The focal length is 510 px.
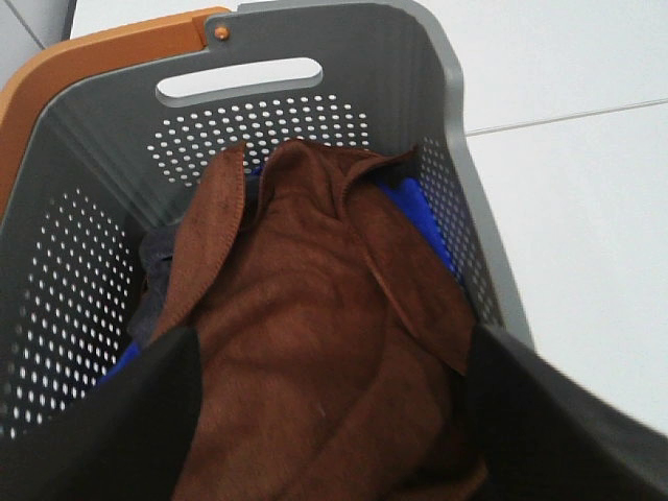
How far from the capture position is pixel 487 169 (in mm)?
468

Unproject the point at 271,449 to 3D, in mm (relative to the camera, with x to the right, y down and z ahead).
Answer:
(-28, 105, 246)

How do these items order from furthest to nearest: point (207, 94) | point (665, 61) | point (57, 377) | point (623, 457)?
point (665, 61) → point (207, 94) → point (57, 377) → point (623, 457)

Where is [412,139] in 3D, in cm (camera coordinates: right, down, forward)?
(5.8, -6.4, 37.2)

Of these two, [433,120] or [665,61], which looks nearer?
[433,120]

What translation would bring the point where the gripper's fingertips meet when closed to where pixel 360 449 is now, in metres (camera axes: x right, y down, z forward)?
(0.013, 0.067, 0.109)

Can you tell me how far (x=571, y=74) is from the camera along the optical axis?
1.678ft

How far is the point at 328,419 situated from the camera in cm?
24.3

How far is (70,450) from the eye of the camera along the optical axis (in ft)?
0.23

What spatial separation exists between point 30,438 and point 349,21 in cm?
30.0

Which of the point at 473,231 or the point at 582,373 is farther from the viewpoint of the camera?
the point at 582,373

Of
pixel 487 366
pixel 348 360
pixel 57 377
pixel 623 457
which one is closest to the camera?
pixel 623 457

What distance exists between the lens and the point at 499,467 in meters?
0.10

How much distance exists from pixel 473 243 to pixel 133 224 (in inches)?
11.16

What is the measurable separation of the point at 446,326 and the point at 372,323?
0.04 m

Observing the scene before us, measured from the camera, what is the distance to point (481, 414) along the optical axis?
11.1 centimetres

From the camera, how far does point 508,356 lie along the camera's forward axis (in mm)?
100

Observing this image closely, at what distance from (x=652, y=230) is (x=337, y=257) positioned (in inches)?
10.73

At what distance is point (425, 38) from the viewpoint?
29.0 centimetres

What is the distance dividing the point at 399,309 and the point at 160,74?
0.22 meters

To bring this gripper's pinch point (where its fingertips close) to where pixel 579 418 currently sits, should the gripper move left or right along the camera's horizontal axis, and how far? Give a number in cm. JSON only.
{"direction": "right", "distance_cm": 3.8}

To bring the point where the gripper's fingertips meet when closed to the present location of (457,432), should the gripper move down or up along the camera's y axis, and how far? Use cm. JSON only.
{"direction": "down", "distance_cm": 6.7}

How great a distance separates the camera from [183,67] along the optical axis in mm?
346

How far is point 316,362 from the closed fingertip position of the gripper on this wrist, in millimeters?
162

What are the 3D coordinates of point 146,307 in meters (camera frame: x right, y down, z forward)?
(-0.118, 0.051, 0.330)

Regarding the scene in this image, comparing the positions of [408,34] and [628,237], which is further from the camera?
[628,237]

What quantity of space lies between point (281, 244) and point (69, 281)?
0.14 m
